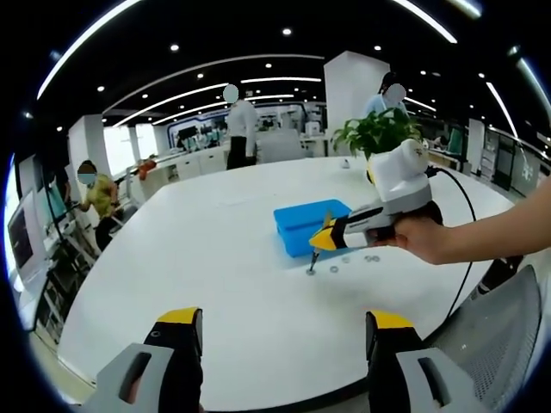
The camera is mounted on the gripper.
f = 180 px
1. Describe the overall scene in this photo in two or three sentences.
A wide fisheye view shows a large white table in a bright, open indoor workspace with a dark ceiling and strip lights. On the table are a blue container, some small round objects and a leafy green plant, and a hand reaches in from the right holding a white, black and yellow device. Several people and more work areas are visible in the background.
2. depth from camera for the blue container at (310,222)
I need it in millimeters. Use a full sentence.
The range from the camera to the blue container at (310,222) is 449 millimetres.
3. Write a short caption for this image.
A hand holds a gripper-like device over small items on a white table in an open workspace.
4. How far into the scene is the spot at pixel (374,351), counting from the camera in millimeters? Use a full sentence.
Measured from the camera, the spot at pixel (374,351) is 64 millimetres away.
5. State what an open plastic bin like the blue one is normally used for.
It is normally used for holding, sorting or carrying small items.
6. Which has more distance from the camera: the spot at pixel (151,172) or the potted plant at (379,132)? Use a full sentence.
Looking at the potted plant at (379,132) and the spot at pixel (151,172), the one further back is the spot at pixel (151,172).
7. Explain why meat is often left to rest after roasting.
Resting lets the juices settle back through the meat so that less runs out when it is cut.
